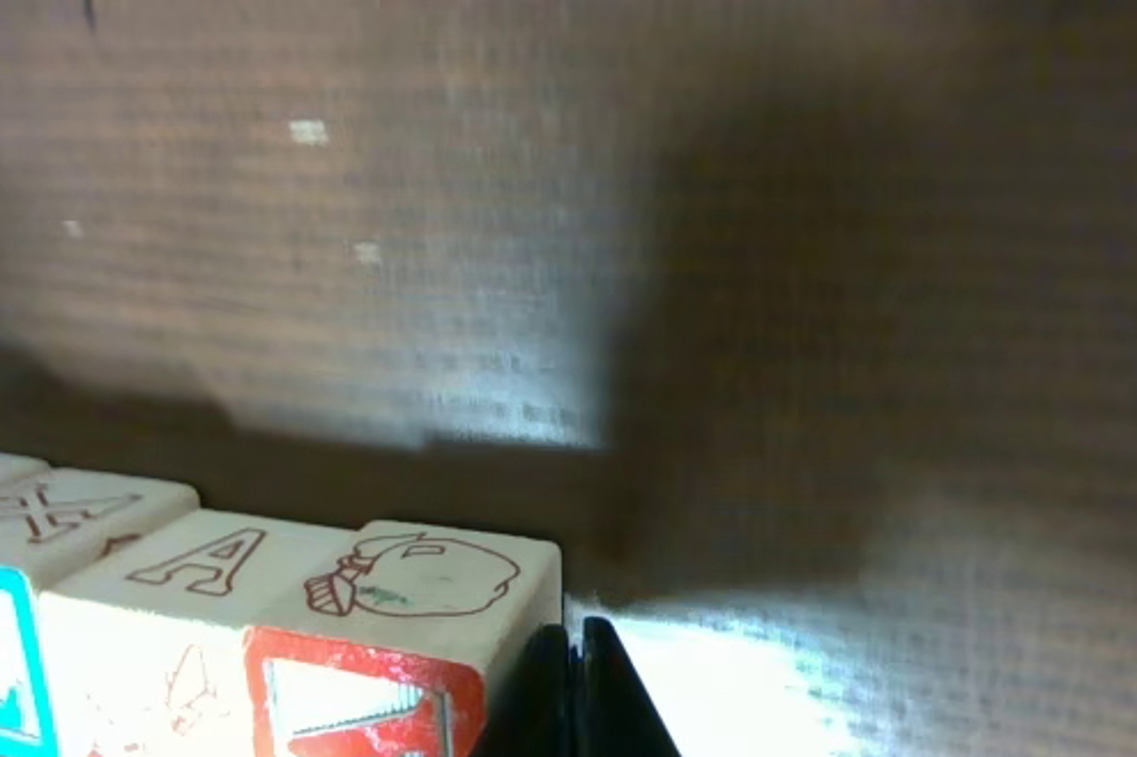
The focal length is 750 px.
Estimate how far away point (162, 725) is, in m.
0.090
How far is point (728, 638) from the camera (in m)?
0.102
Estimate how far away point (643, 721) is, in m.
0.067
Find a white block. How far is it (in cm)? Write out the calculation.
Position in the image: (383, 652)
Edges: (249, 674), (505, 674)
Span in pixels = 505 − 249 = 256 px
Physical span ≈ 3.0 cm
Distance from the camera = focal length × physical span ÷ span in pixels = 750 × 3.0 ÷ 256 = 8.8 cm
